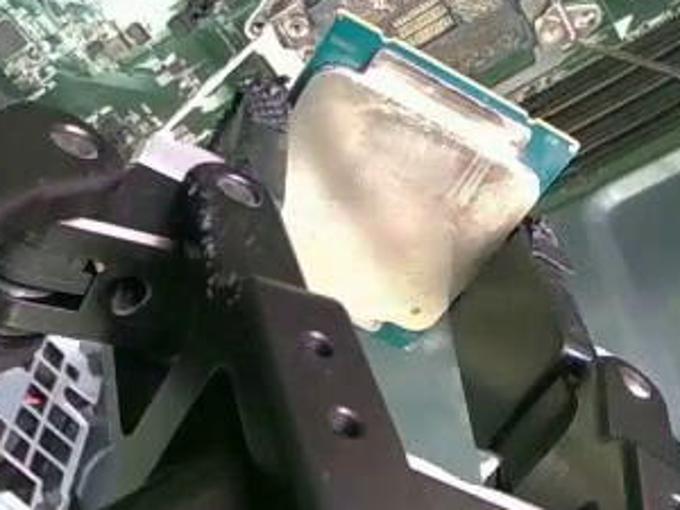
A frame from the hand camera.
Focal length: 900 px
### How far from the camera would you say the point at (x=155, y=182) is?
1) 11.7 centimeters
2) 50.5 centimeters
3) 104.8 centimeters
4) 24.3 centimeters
1) 11.7 centimeters

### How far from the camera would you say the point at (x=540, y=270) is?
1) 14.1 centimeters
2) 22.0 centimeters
1) 14.1 centimeters

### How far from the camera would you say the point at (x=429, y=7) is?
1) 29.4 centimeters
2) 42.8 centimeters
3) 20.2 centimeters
1) 29.4 centimeters

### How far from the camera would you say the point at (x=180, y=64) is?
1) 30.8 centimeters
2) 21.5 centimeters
1) 30.8 centimeters

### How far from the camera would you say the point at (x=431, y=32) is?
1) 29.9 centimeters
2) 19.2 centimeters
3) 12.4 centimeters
1) 29.9 centimeters

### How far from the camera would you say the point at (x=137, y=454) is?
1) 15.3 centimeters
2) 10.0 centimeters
2) 10.0 centimeters

